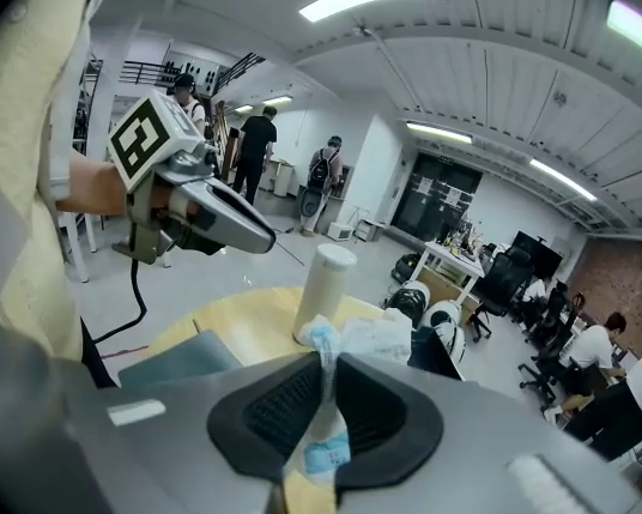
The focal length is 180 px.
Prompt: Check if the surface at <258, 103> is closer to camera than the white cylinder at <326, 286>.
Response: No.

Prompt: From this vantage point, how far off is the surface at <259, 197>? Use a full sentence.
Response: Looking through the camera, the surface at <259, 197> is about 380.9 centimeters away.

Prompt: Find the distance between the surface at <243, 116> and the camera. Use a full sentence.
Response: Along the camera's viewing axis, the surface at <243, 116> is 522.1 centimeters out.

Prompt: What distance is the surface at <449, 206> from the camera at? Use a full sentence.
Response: From where the picture was taken, the surface at <449, 206> is about 408.2 centimeters away.

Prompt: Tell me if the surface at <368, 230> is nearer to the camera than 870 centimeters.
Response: Yes.

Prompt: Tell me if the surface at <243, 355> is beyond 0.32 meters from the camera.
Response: No.

